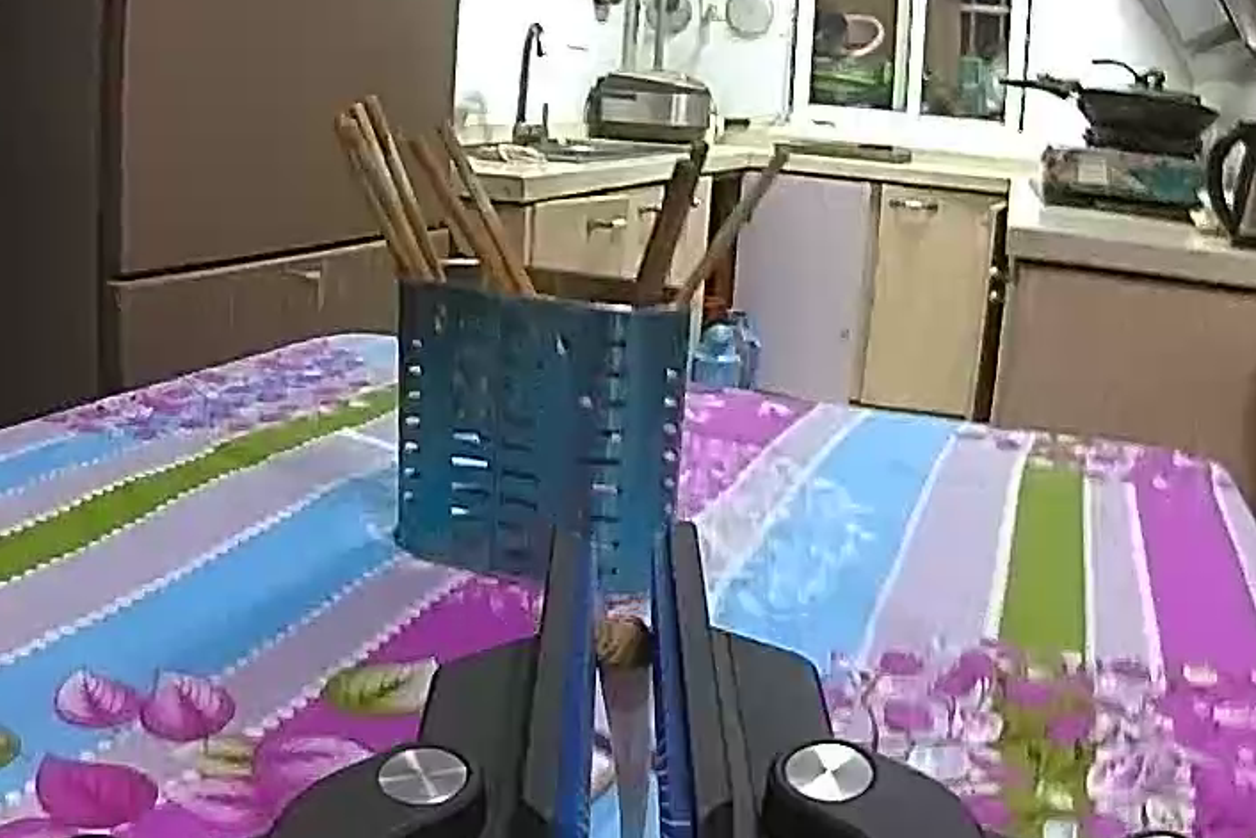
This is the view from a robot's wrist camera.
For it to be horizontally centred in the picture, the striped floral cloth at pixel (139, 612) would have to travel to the right.
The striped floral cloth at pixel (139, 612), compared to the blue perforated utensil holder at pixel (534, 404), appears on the left side in the image.
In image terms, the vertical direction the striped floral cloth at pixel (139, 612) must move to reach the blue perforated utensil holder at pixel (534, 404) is up.
